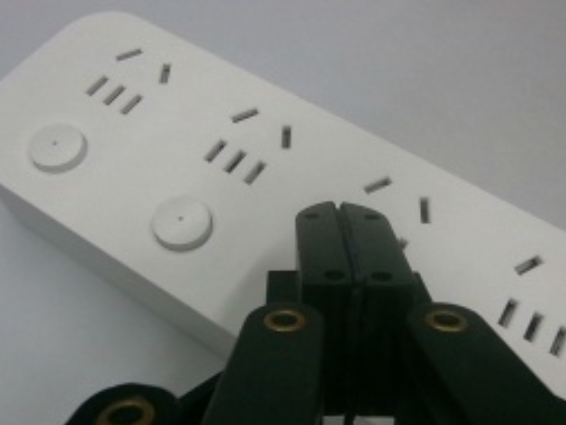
- Would the round button seen at (59, 142) be in the half of this photo touching the neighbouring image if the neighbour went on the left? Answer in JSON.
- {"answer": "yes"}
- After a horizontal flip of the picture, which one should I tell a viewer is the rightmost, the round button seen at (59, 142) or the power strip seen at (144, 150)? Answer in JSON.
- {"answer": "the round button"}
